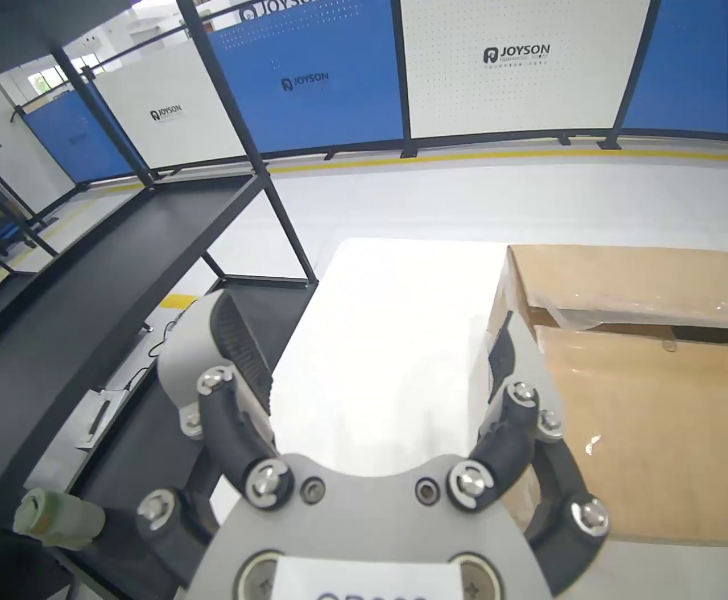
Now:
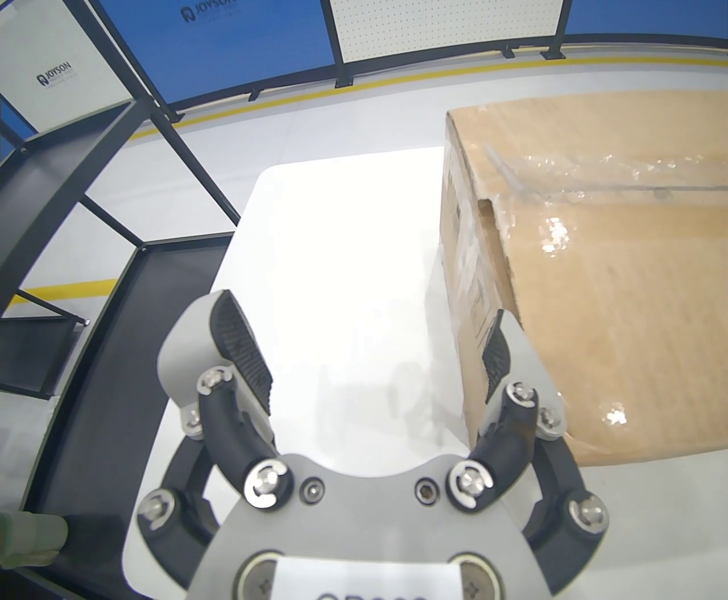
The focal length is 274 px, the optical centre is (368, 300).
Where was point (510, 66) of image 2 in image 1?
[566, 153]
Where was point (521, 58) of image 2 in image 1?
[577, 146]
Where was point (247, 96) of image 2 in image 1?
[323, 156]
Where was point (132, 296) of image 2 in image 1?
hidden
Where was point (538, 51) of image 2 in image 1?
[594, 140]
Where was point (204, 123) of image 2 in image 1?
[284, 173]
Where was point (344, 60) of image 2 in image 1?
[412, 136]
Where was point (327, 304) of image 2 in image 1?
[386, 367]
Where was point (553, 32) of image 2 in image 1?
[610, 125]
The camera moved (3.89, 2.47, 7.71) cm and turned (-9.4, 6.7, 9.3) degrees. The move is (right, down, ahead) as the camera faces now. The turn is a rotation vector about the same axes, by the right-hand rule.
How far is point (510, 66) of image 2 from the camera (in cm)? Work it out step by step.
Match in image 1: (566, 153)
Lens distortion: too large to triangulate
Depth ≈ 177.5 cm
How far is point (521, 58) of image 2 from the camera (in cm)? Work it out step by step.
Match in image 1: (577, 146)
Lens distortion: too large to triangulate
Depth ≈ 181.4 cm
